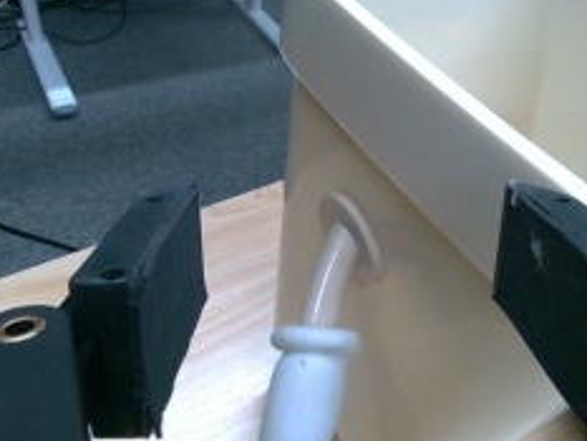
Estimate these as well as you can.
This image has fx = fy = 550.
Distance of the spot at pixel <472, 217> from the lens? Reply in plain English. The spot at pixel <472, 217> is at a depth of 12 cm.
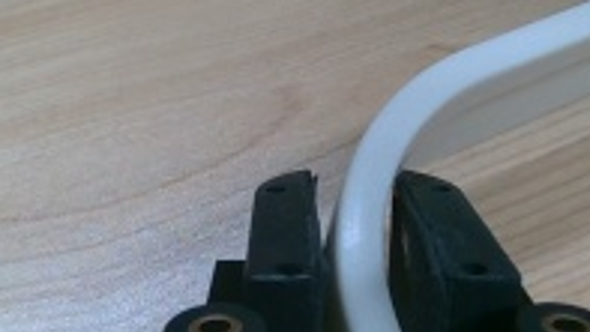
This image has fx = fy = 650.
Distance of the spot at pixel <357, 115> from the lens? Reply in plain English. The spot at pixel <357, 115> is at a depth of 15 cm.
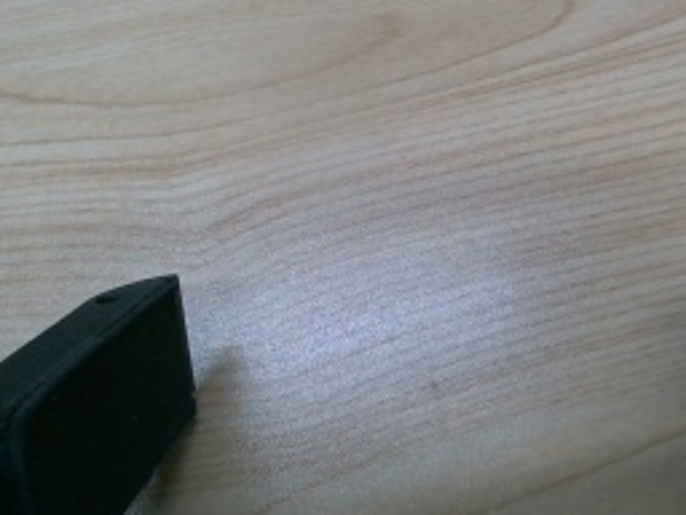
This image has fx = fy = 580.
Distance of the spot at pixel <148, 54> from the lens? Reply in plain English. The spot at pixel <148, 54> is at a depth of 14 cm.
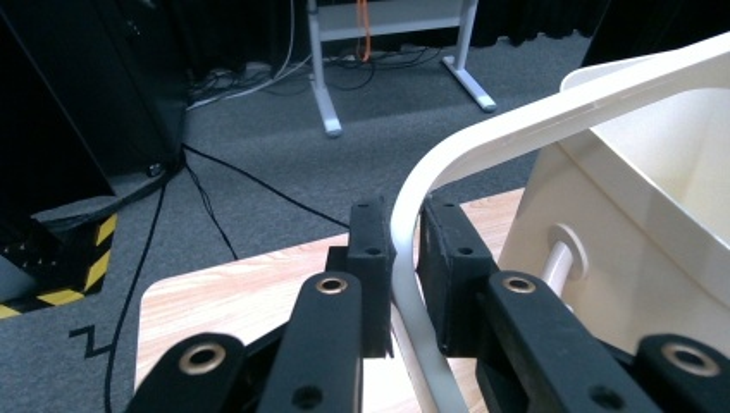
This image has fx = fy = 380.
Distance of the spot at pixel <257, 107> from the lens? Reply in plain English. The spot at pixel <257, 107> is at a depth of 175 cm.
